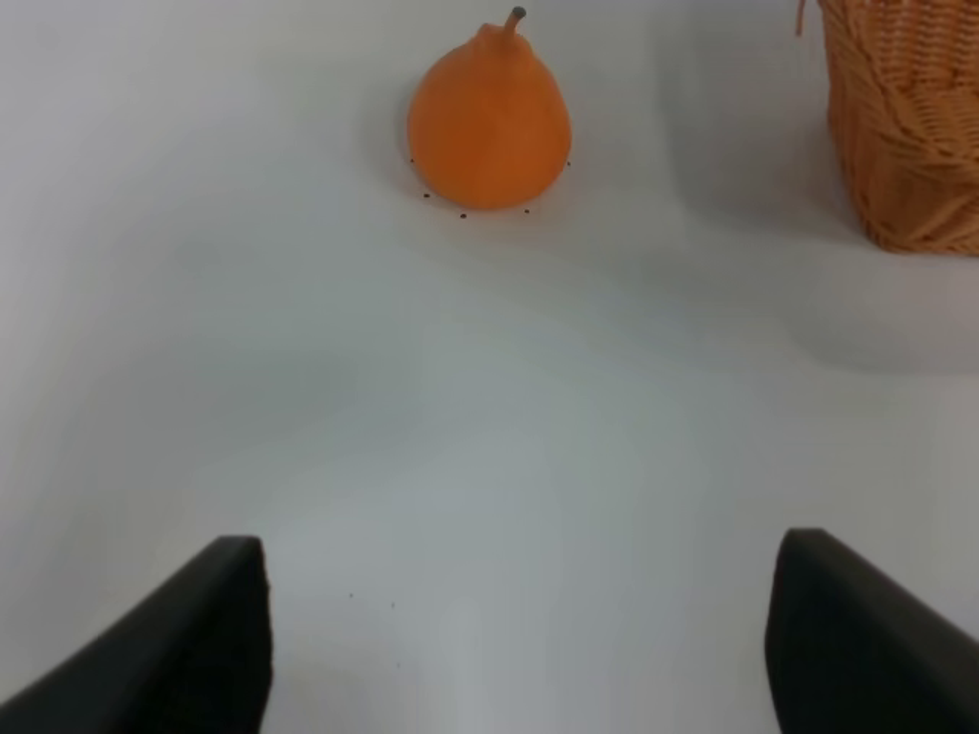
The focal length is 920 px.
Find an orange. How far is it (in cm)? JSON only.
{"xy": [490, 129], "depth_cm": 44.5}
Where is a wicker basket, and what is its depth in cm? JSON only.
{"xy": [903, 138], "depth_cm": 36.9}
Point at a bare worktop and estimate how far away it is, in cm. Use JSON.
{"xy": [505, 415], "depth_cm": 42.4}
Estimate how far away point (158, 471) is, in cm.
40.3
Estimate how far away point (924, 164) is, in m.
0.371
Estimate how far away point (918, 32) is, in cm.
47.3
